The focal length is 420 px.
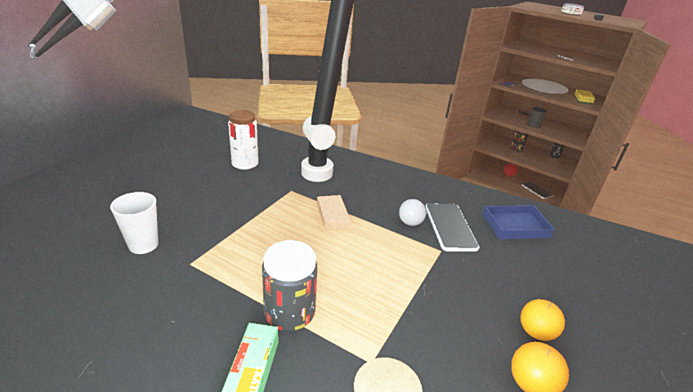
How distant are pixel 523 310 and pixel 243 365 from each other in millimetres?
439

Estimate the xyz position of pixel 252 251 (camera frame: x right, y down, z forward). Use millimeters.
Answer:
(-178, 105, 804)

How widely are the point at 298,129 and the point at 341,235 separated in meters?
1.974

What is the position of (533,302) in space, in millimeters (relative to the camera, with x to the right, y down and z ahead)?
(298, 170, 676)

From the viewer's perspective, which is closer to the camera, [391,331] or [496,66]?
[391,331]

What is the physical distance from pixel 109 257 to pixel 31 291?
12.1 cm

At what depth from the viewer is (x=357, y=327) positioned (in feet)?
2.208

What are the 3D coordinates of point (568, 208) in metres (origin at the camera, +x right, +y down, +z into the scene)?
(1.067, 0.061, 2.035)

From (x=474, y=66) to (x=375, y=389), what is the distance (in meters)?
1.707

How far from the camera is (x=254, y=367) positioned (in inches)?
22.03

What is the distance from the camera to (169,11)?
46.82 inches

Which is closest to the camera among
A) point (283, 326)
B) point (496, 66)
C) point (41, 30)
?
point (283, 326)

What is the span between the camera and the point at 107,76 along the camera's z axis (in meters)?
1.072

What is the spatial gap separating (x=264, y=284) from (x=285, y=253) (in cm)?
5.5

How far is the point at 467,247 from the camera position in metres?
0.849

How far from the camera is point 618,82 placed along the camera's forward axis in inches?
68.78

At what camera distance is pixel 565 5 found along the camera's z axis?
1836 millimetres

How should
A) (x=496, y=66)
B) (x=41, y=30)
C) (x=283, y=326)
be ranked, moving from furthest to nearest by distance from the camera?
(x=496, y=66) > (x=41, y=30) > (x=283, y=326)

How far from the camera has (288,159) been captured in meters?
1.115

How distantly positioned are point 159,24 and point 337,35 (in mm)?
603

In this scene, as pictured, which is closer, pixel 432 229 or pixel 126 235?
pixel 126 235

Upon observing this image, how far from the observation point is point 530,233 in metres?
0.897

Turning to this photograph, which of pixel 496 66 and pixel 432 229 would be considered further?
pixel 496 66
